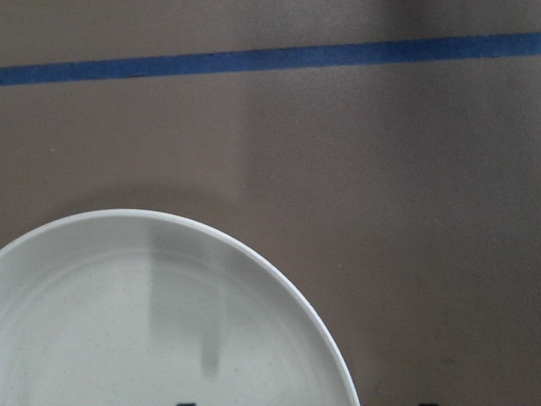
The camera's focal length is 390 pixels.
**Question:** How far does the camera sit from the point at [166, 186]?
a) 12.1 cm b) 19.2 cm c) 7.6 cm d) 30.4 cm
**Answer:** b)

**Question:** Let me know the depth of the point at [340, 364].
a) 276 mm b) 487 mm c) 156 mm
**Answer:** c)

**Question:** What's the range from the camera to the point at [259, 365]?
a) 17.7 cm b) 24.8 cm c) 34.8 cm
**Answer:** a)

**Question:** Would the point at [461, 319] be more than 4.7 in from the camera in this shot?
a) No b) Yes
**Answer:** b)

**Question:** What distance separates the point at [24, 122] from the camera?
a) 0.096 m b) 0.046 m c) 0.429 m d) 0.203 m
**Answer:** d)

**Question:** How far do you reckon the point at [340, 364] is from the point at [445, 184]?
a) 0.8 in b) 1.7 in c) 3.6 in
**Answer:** c)

